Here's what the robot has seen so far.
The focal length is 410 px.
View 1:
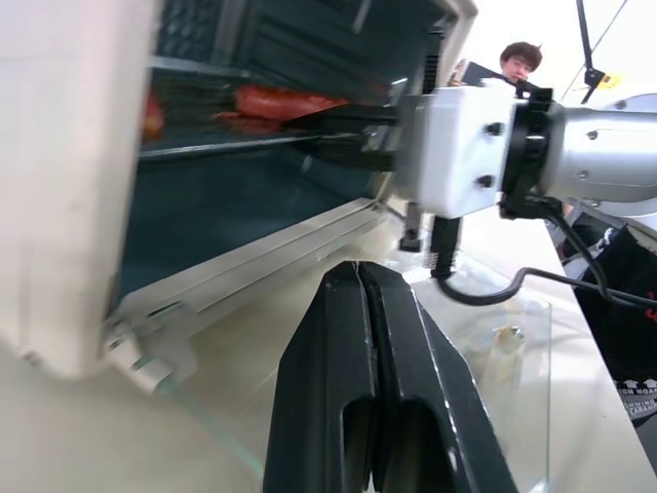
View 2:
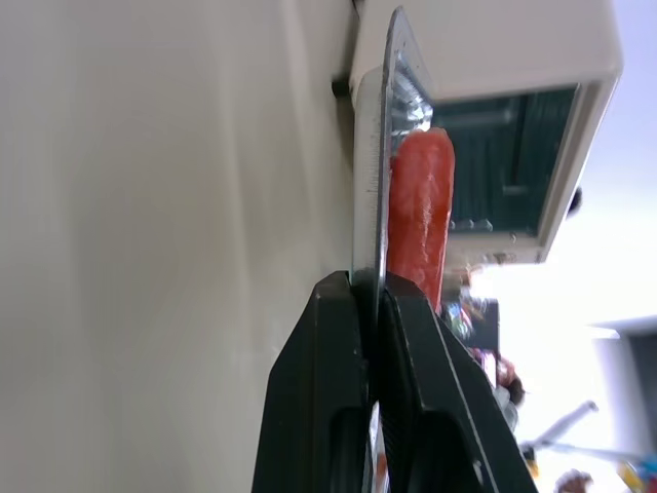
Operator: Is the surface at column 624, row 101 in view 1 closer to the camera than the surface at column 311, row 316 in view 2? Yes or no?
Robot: no
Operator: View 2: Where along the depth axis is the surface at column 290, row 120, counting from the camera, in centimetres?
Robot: 24.6 cm
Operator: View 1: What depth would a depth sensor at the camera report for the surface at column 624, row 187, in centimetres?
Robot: 19.0 cm
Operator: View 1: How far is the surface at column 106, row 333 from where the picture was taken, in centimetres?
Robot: 13.2 cm
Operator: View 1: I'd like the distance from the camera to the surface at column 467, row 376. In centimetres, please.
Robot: 6.4 cm
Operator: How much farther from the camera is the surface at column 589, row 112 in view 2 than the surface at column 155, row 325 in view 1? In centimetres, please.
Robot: 14.3 cm
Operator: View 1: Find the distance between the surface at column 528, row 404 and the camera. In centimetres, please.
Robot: 26.6 cm
